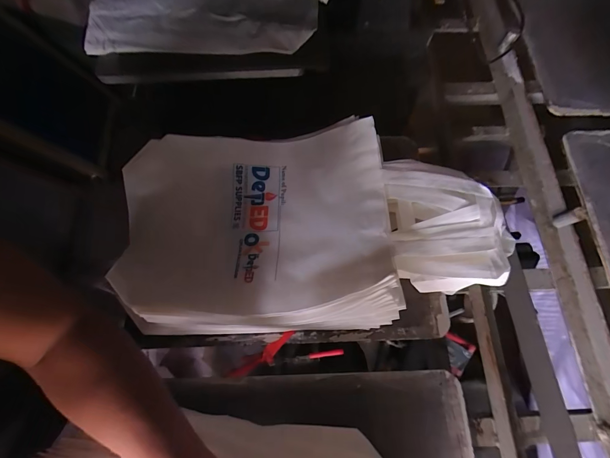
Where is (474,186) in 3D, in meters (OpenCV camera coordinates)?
(0.285, -0.072, 0.513)

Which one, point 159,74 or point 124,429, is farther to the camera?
point 159,74

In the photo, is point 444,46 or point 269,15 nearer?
point 269,15

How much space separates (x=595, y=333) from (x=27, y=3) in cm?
202.8

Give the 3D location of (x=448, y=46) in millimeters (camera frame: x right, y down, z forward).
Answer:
(382, -486, 812)

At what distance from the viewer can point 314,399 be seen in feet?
1.580

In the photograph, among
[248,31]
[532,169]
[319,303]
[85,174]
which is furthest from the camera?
[85,174]

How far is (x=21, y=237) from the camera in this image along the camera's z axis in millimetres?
1208

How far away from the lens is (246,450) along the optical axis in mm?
432

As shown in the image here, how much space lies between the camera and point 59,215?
1278 millimetres

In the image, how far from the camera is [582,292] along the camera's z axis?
55.1cm

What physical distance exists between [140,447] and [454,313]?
954 mm

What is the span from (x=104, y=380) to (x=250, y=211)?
0.318m

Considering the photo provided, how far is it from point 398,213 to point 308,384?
0.331 metres

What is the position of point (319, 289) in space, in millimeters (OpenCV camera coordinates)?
(22, 87, 442)

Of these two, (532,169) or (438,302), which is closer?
(438,302)

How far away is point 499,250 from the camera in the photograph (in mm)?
475

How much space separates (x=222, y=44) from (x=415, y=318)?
591 millimetres

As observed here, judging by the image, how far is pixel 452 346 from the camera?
98.7 centimetres

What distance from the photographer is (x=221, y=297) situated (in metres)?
0.458

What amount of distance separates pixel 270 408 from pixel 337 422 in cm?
10.4

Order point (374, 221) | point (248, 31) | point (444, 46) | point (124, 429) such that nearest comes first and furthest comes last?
point (124, 429)
point (374, 221)
point (248, 31)
point (444, 46)

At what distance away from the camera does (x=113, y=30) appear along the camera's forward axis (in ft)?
1.866
